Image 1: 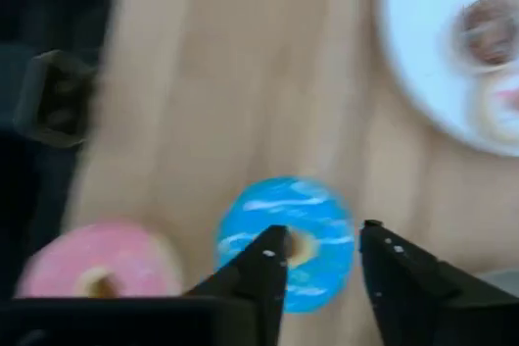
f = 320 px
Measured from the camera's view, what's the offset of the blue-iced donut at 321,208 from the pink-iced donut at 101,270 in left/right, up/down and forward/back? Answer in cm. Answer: 11.7 centimeters to the right, 3.2 centimeters up and 1.0 centimeters forward.
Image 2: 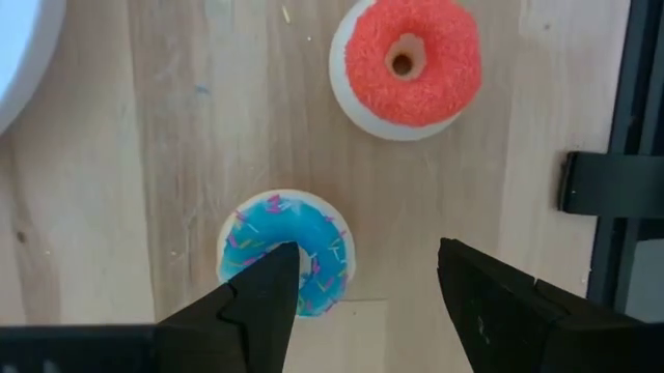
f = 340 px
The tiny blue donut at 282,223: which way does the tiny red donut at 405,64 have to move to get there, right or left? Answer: Left.
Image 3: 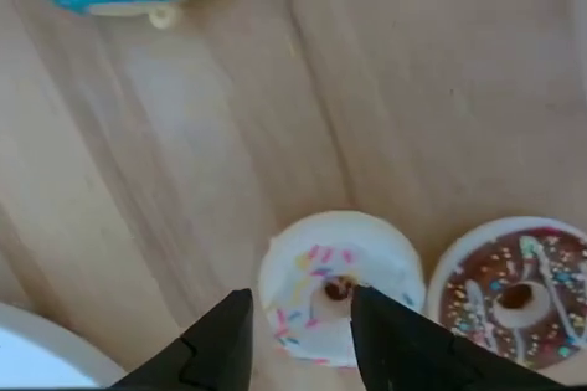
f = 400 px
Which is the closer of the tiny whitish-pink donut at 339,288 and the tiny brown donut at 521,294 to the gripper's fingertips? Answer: The tiny whitish-pink donut.
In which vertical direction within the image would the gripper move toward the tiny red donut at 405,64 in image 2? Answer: Up.
